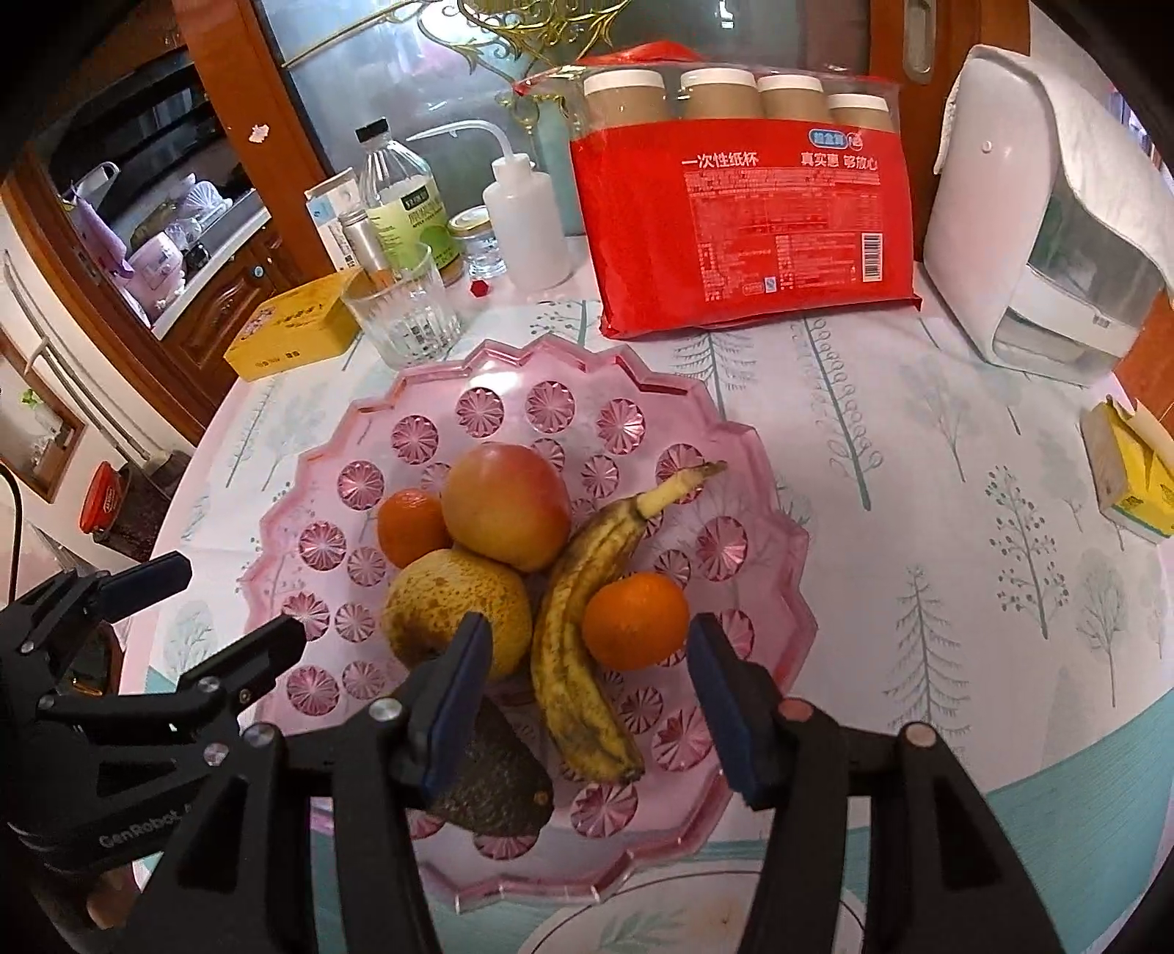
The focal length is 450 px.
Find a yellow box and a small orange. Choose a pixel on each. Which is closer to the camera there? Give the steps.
Yellow box: pixel (303, 326), depth ≈ 35.6 cm
Small orange: pixel (637, 621), depth ≈ 17.0 cm
Compare the depths: 17.0 < 35.6
Closer to the camera: small orange
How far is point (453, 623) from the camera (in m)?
0.174
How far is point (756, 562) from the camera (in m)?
0.174
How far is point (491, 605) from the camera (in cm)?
18.1
